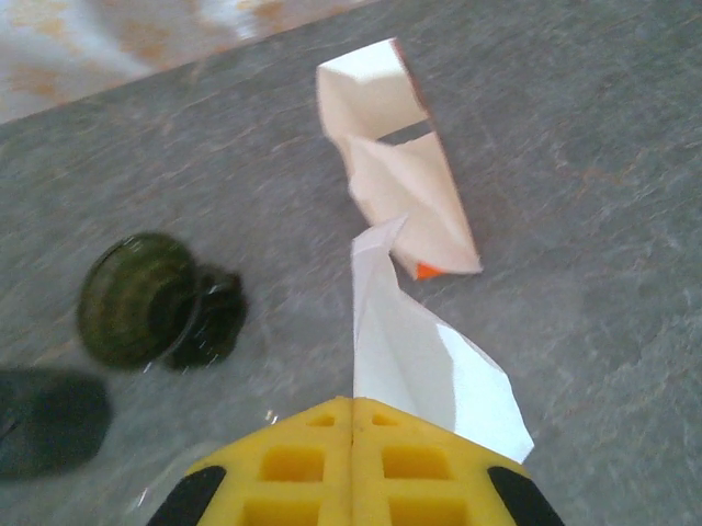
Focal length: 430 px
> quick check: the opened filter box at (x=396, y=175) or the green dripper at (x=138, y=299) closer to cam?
opened filter box
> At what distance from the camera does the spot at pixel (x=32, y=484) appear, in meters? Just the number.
0.374
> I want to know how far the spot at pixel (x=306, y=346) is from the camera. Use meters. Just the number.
0.359
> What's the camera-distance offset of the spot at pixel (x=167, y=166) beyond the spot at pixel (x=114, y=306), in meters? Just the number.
0.119
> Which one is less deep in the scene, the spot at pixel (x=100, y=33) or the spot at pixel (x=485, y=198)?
spot at pixel (x=485, y=198)
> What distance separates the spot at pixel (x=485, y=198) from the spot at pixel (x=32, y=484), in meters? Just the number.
0.467
